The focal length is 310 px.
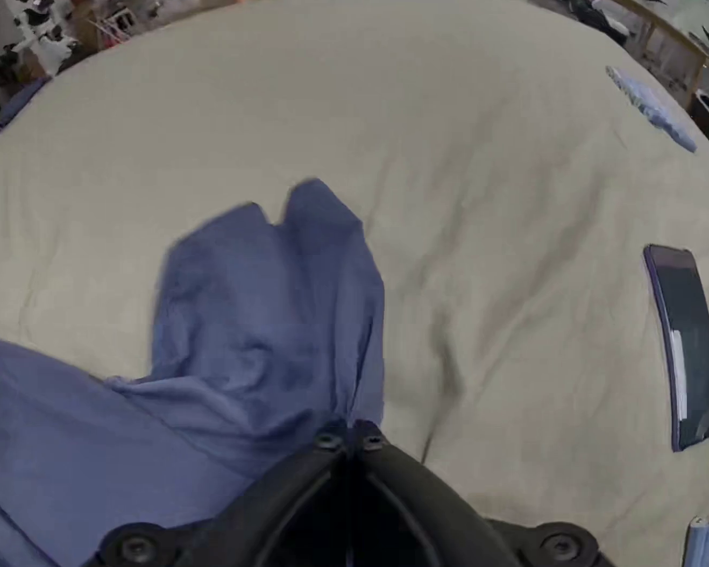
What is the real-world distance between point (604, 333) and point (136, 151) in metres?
0.43

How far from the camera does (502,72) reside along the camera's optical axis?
0.28 metres

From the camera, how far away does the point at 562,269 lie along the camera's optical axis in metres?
0.17

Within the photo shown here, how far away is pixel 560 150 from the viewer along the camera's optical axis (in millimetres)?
219

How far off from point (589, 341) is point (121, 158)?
43.4 centimetres

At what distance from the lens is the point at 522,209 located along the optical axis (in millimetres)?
192

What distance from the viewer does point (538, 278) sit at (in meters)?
0.17

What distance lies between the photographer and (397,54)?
0.29 meters

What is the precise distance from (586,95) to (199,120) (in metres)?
0.46

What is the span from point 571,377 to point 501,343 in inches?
2.02

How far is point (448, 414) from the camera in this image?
0.14 m

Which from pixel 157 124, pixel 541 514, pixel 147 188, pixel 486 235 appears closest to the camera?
pixel 541 514

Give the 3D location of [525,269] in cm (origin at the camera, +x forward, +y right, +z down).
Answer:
(17.4, 10.7, -0.9)

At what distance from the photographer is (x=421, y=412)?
14.5cm

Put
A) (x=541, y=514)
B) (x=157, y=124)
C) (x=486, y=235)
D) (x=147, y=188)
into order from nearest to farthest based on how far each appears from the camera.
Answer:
(x=541, y=514) < (x=486, y=235) < (x=147, y=188) < (x=157, y=124)

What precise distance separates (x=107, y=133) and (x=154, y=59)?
24.0 cm

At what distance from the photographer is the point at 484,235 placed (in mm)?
185

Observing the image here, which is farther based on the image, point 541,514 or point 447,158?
point 447,158

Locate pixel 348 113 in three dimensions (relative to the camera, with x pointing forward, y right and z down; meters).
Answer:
(0.240, -0.004, -0.147)

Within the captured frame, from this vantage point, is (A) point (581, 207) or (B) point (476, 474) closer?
(B) point (476, 474)

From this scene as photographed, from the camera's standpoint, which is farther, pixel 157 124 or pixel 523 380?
pixel 157 124

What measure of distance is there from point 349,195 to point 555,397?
0.593 feet

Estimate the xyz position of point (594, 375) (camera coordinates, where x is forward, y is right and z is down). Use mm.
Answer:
(143, 146, 55)
